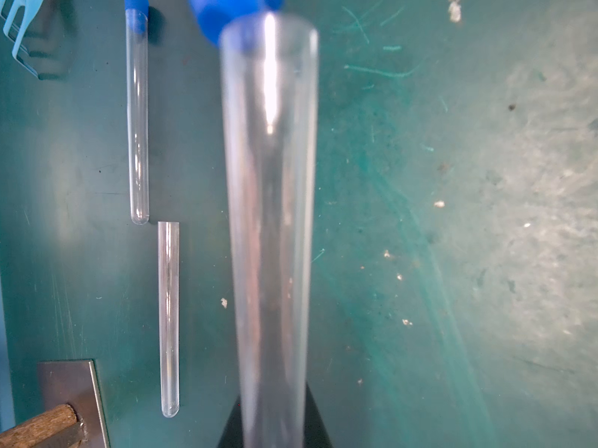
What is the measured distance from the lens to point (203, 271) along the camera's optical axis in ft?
0.575

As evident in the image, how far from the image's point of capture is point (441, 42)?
0.124 meters

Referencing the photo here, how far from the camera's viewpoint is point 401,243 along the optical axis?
0.424ft

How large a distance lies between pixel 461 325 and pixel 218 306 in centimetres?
14.1

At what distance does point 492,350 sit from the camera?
4.59 inches

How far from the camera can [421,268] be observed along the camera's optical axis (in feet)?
0.415

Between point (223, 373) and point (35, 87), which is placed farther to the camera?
point (35, 87)

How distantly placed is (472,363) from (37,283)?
0.433 meters

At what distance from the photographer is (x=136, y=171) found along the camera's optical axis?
0.199m

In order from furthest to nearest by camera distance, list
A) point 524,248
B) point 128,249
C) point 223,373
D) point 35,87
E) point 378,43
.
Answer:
point 35,87
point 128,249
point 223,373
point 378,43
point 524,248

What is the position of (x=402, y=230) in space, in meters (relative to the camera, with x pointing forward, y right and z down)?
(0.129, 0.049, 0.004)

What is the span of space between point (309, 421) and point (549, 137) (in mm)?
132

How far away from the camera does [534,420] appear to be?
4.38 inches

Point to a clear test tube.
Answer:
(270, 217)

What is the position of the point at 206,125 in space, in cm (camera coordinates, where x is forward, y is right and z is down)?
(17.3, -6.6, -6.3)

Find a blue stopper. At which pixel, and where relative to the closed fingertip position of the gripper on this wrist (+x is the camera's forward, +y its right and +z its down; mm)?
[136, 17], offset (94, -110, -200)

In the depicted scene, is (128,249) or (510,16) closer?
(510,16)

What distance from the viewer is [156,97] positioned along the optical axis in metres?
0.190

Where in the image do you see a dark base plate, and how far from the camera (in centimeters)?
(72,392), 24.3 centimeters

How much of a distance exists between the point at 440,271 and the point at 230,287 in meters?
0.122
